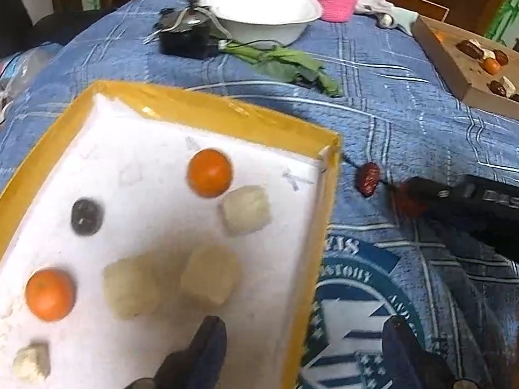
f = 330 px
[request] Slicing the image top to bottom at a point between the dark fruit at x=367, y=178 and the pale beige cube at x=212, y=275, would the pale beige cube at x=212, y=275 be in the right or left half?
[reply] left
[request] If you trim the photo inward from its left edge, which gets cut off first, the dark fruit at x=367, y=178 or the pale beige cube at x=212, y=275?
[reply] the pale beige cube
